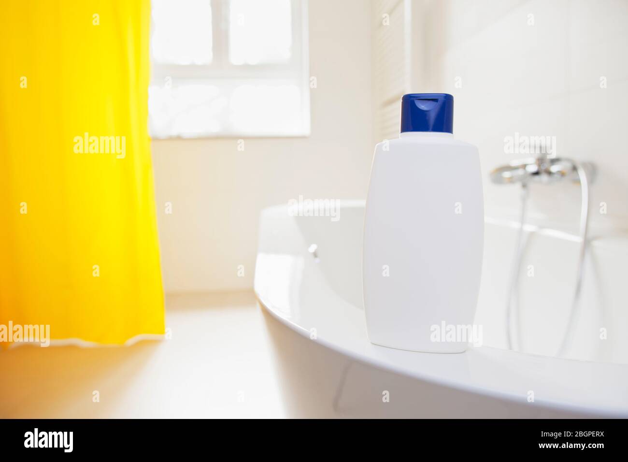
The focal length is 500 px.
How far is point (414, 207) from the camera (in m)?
0.44
